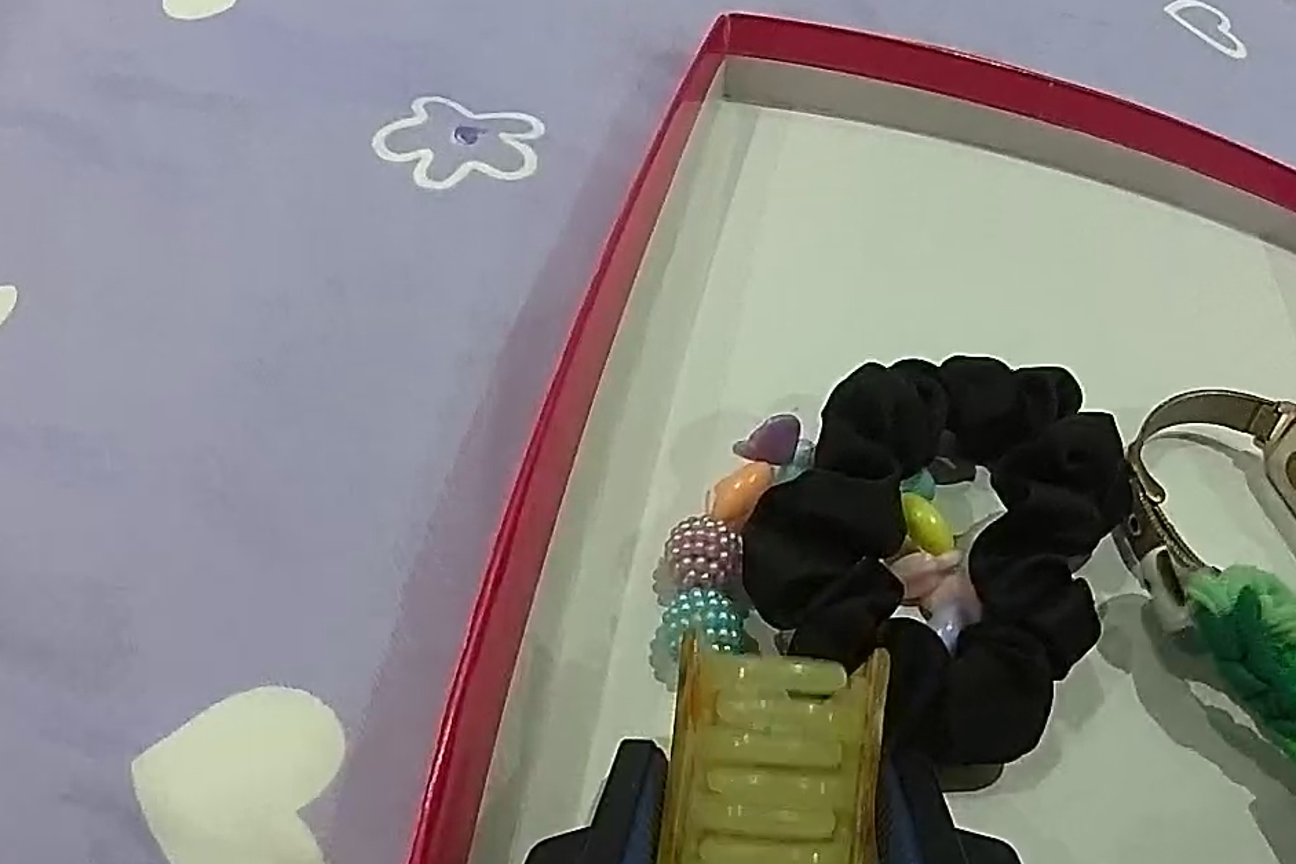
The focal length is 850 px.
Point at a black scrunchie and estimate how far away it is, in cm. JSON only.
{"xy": [821, 539], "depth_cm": 13.2}
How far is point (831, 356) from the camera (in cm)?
17.4
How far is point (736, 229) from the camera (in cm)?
19.0
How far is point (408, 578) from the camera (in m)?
0.129
